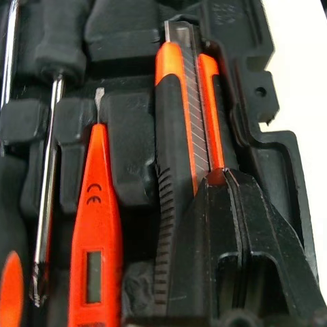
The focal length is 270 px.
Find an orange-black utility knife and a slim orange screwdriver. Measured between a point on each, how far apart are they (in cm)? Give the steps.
Orange-black utility knife: at (189, 157), depth: about 9.9 cm
Slim orange screwdriver: at (94, 231), depth: about 9.5 cm
Difference across the image: about 4.3 cm
Depth difference = 9.9 - 9.5 = 0.4 cm
Total distance = sqrt(difference across the image^2 + depth difference^2) = sqrt(4.3^2 + 0.4^2) = 4.3 cm
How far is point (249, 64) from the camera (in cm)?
11.4
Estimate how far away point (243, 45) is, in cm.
11.9
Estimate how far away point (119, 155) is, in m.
0.102
